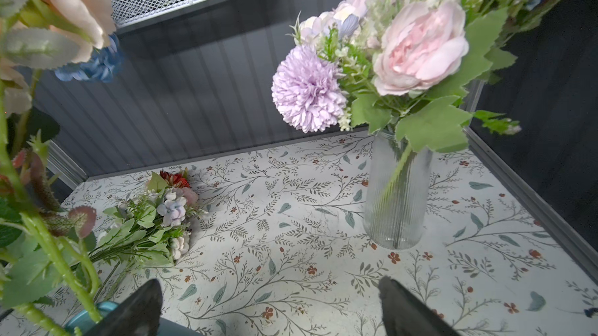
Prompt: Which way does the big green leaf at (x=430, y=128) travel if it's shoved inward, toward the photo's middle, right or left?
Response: Left.

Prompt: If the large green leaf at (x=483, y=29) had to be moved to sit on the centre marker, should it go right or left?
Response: Left.

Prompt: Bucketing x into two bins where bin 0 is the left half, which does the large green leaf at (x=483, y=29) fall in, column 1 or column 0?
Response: Column 1.

